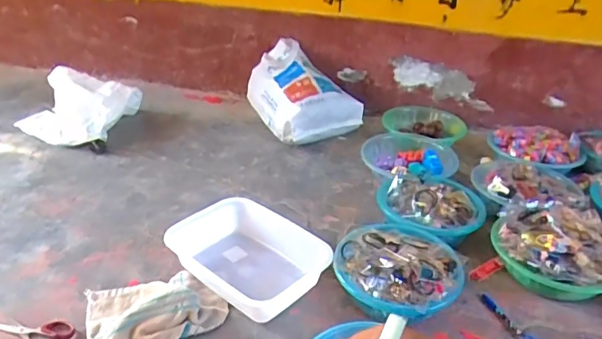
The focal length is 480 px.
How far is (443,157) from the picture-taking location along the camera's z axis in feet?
4.353

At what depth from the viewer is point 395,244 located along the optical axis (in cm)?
90.9

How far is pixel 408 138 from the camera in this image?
4.514ft

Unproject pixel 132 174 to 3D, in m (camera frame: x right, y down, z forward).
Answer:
(-0.448, 0.013, 1.286)

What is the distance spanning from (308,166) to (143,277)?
608 millimetres

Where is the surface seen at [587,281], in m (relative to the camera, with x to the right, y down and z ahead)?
(0.509, 0.199, 0.866)

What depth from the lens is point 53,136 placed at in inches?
57.32

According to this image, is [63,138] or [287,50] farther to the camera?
[287,50]

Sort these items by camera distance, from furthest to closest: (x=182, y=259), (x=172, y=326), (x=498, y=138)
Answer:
(x=498, y=138) → (x=182, y=259) → (x=172, y=326)

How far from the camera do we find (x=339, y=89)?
5.135ft

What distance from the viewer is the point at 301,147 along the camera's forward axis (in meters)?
1.503

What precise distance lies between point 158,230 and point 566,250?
2.696 feet

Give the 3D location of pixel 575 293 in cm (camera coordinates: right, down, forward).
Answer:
(49.8, 22.6, 88.4)

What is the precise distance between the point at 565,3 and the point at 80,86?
147.4cm

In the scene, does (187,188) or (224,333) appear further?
(187,188)

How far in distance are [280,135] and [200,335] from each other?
809 mm

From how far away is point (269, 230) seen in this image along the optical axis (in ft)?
3.346

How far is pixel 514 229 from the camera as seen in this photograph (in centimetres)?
96.6

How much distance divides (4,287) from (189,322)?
387 mm

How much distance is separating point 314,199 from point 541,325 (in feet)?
1.847

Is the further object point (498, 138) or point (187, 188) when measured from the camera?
point (498, 138)

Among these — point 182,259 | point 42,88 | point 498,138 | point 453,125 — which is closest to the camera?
point 182,259

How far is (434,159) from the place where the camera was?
1.310 meters
